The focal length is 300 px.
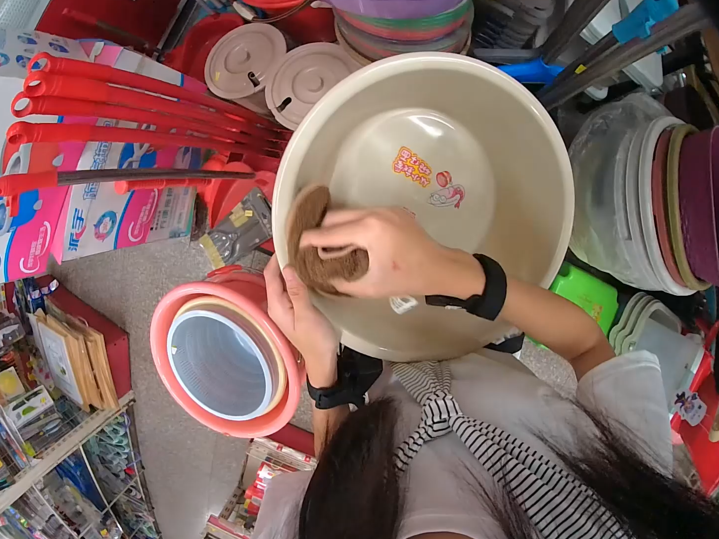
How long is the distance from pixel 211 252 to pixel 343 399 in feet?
2.46

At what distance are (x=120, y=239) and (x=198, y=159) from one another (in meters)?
0.35

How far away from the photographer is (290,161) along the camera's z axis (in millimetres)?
252

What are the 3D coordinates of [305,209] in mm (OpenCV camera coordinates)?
(-49, -56, 275)

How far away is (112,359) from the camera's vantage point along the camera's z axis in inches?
35.70

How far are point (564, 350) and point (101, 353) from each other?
134.0cm

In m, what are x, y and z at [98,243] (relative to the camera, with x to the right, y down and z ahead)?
(-0.599, -0.064, 0.506)

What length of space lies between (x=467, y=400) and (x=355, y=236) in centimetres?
17.4

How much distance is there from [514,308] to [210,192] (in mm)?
846

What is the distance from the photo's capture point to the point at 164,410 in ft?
3.54

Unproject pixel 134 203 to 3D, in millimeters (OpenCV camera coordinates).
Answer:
(-522, -160, 556)

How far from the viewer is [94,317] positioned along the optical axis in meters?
0.99

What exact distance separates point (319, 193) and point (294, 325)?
0.431ft

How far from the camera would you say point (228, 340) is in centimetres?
70.9

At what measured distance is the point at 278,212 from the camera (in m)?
0.27

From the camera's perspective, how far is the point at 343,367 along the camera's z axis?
0.36 m

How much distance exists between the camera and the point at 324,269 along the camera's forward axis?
258mm

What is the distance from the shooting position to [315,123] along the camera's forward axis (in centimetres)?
24.1

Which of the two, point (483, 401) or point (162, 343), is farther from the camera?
point (162, 343)

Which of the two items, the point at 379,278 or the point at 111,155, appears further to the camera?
the point at 111,155
